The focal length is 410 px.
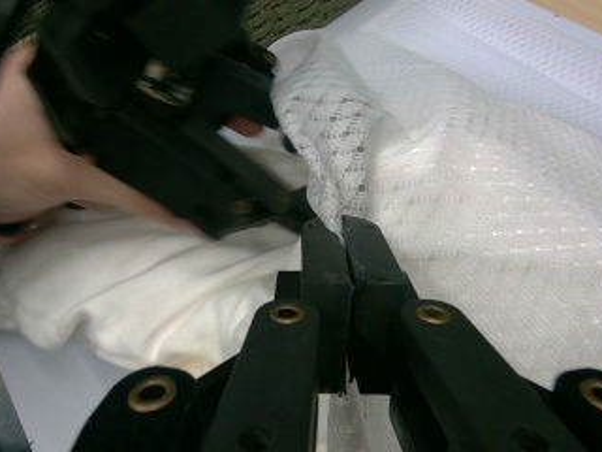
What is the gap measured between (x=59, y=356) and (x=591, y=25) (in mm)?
470

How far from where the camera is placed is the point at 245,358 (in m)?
0.061

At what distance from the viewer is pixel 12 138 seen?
146mm

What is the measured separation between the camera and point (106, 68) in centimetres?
12.0

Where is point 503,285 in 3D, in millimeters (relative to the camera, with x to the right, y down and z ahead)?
(104, 31, 210)

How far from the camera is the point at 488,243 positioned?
0.213 meters

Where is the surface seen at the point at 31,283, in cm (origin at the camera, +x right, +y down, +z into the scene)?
(-14.9, 3.2, 22.4)

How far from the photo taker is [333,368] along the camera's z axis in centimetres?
8.2

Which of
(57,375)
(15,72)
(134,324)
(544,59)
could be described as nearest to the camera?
(15,72)

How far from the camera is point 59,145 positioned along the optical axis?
13.8 centimetres

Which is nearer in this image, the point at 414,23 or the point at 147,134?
the point at 147,134

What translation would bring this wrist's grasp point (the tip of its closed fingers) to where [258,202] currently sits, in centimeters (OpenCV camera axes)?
(-2.5, -1.5, 4.4)

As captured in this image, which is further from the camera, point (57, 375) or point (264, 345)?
point (57, 375)

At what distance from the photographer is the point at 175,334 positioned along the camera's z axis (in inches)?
7.98

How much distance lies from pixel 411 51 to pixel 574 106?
130mm

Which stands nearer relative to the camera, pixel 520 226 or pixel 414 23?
pixel 520 226

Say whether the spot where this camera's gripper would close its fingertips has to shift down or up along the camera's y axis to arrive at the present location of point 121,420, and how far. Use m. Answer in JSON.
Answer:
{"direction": "down", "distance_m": 0.019}

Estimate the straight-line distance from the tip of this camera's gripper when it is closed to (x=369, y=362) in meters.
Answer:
0.038

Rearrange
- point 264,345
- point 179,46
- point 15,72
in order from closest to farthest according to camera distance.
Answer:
point 264,345 → point 179,46 → point 15,72

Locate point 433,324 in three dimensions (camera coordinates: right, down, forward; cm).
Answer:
(2.2, 1.7, 6.8)

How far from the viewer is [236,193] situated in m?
0.153

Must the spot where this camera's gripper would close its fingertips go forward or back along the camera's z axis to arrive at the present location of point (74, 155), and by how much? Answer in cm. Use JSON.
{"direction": "forward", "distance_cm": 2.7}

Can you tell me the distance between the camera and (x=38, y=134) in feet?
0.467

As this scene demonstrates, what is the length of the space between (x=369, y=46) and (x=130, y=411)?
351 millimetres

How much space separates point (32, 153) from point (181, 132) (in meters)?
0.057

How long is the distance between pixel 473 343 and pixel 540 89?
1.016 ft

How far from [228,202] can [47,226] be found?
0.142 m
